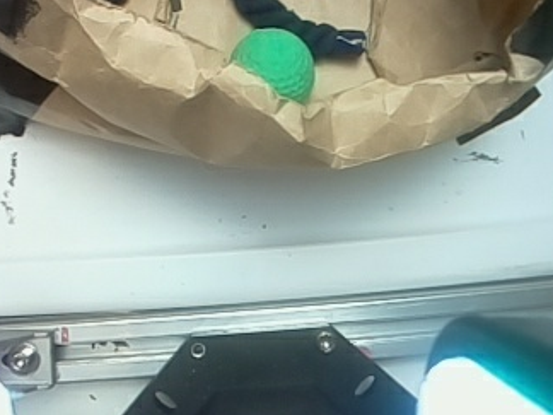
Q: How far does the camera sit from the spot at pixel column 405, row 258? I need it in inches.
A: That's 10.9 inches.
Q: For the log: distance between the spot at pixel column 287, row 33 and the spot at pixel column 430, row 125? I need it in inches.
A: About 3.9 inches, straight-line.
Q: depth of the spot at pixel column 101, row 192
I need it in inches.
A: About 10.4 inches.
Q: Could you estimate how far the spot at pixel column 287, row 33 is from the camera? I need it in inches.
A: Somewhere near 10.0 inches.
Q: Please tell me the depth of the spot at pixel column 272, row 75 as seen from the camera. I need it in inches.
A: Roughly 9.7 inches from the viewpoint.
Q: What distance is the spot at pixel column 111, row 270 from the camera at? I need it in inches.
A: Somewhere near 10.3 inches.
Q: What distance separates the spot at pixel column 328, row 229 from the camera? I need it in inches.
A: It's about 10.8 inches away.
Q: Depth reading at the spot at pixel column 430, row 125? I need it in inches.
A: Maybe 7.1 inches.
